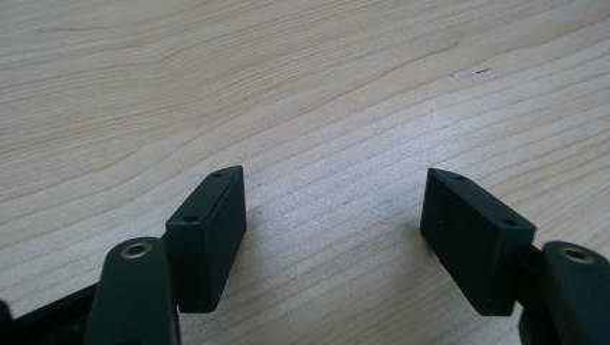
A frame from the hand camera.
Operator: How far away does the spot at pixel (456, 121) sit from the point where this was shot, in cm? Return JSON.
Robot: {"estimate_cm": 13.4}
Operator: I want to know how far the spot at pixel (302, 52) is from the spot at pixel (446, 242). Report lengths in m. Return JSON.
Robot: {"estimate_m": 0.112}
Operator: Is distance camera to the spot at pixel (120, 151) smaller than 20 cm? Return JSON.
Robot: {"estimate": true}
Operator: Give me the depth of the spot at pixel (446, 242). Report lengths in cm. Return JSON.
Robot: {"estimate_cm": 8.2}
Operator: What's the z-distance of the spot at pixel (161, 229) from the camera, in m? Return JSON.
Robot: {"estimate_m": 0.110}
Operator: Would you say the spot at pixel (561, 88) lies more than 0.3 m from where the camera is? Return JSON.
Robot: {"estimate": false}
